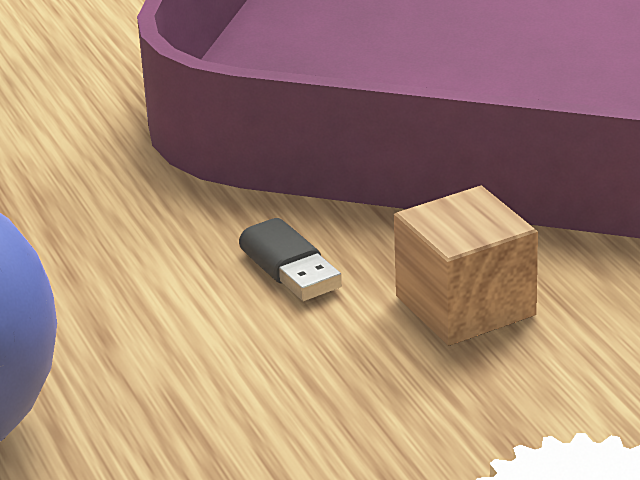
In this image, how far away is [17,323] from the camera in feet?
1.436

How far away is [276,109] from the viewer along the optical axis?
0.551 meters

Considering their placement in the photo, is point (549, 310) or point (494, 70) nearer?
point (549, 310)

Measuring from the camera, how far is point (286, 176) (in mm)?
562

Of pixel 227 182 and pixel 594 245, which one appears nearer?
pixel 594 245

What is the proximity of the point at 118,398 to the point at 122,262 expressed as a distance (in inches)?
2.42

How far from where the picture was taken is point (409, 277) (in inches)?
19.95

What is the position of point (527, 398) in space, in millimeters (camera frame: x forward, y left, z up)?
(479, -50, -38)

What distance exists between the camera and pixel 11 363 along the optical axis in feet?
1.435

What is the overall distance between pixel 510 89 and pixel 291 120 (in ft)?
0.283

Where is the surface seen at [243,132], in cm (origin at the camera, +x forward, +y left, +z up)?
(55.8, 2.1, 3.0)

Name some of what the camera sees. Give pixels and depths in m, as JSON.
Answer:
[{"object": "plug", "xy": [289, 259], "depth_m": 0.522}]

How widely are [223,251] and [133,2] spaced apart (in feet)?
0.537

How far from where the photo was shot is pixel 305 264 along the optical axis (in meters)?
0.522

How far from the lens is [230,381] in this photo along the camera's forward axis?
490 millimetres

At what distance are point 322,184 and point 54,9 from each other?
0.159 m

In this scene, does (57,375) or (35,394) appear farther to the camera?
(57,375)

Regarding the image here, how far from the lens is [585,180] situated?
1.748 feet
